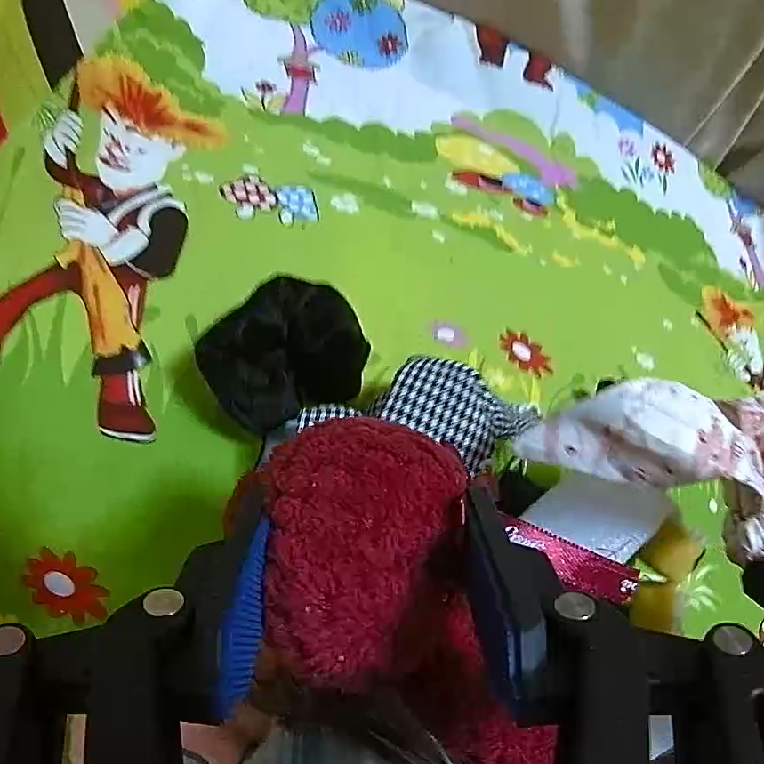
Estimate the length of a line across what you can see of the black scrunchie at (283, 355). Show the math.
Physical size ≈ 7.3 cm
Edges: (214, 396), (356, 315)
Apparent size = √((356 - 214)² + (396 - 315)²) = 163 px
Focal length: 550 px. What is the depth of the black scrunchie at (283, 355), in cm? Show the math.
Distance from the camera = focal length · physical size / apparent size = 550 · 7.3 / 163 = 24.6 cm
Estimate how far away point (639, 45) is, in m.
0.464
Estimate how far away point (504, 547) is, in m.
0.093
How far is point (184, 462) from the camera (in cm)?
22.7
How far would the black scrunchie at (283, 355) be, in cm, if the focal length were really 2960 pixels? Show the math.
Distance from the camera = focal length · physical size / apparent size = 2960 · 7.3 / 163 = 132.6 cm
